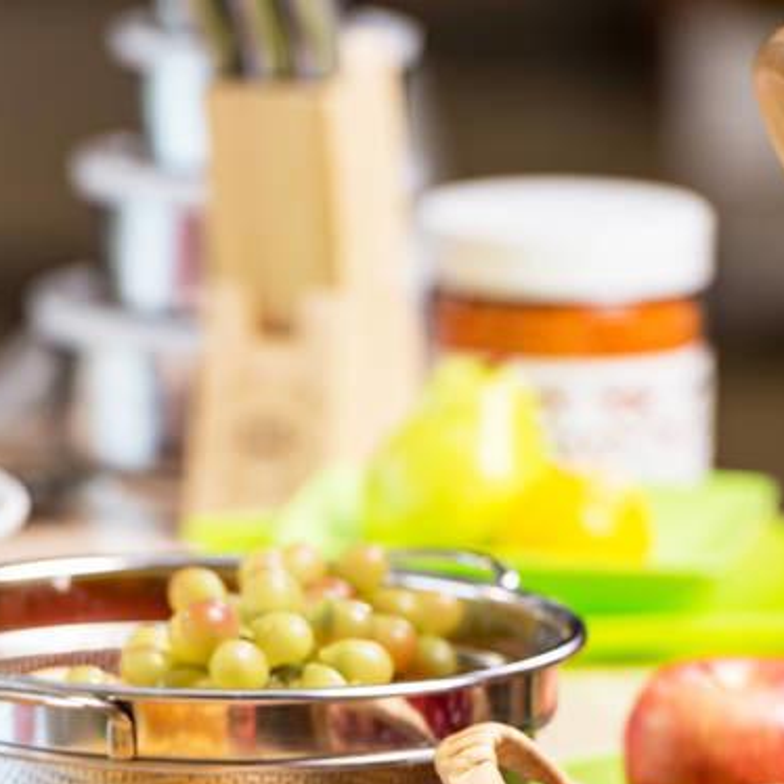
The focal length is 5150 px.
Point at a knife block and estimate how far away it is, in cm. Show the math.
Pixel: (300, 281)
Opposite edges: (271, 504), (349, 45)
Size in pixels = sqrt((349 - 271)**2 + (504 - 45)**2) = 466 px
Real size ~ 25.6 cm
Depth = focal length * real size / size in pixels = 5150 * 25.6 / 466 = 282.9 cm
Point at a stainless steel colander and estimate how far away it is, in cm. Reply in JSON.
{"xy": [214, 751], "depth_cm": 196.8}
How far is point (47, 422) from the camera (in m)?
3.184
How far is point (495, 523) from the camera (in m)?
2.609
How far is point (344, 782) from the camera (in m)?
1.976
